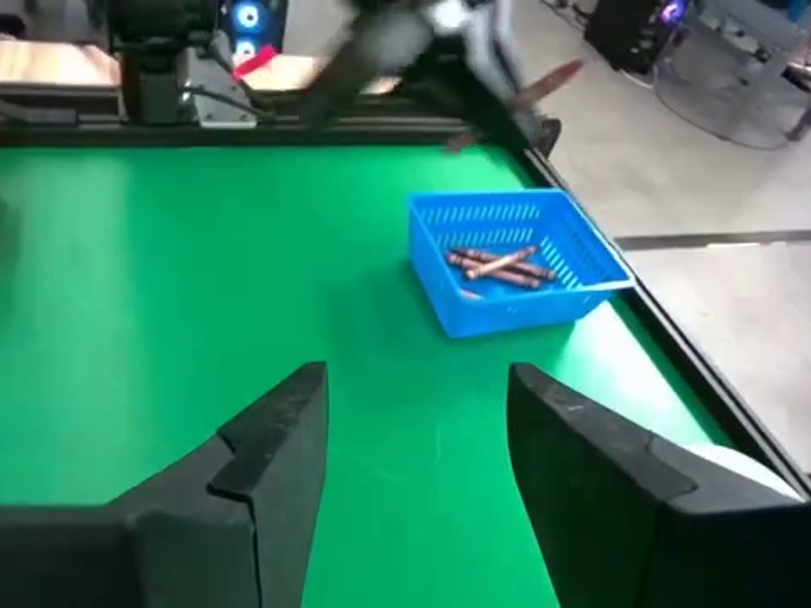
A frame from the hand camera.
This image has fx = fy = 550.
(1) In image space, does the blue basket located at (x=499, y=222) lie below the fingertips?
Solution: No.
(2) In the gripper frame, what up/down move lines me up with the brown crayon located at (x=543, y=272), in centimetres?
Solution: 9 centimetres down.
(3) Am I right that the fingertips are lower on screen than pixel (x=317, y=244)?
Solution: Yes.
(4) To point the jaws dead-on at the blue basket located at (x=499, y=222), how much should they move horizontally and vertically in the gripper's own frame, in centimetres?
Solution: 9 centimetres to the right and 5 centimetres down.
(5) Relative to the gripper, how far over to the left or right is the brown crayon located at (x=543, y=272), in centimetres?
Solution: 13 centimetres to the right.
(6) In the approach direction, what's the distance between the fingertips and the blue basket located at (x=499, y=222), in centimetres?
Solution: 37 centimetres.
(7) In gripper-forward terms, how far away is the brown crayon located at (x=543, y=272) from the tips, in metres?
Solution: 0.35 metres.
